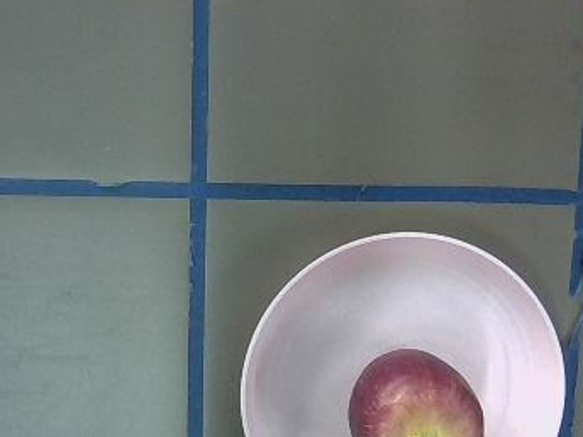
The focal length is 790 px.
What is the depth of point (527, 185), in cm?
48.8
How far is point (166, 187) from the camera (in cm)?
47.7
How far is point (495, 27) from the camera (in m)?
0.474
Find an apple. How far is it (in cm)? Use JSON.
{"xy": [414, 410], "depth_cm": 42.5}
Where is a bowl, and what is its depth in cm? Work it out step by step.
Pixel: (380, 293)
Endpoints: (241, 392), (563, 392)
Apparent size = 563 - 241 = 322 px
Real size ≈ 19.6 cm
Distance = focal length · real size / apparent size = 790 · 19.6 / 322 = 48.1 cm
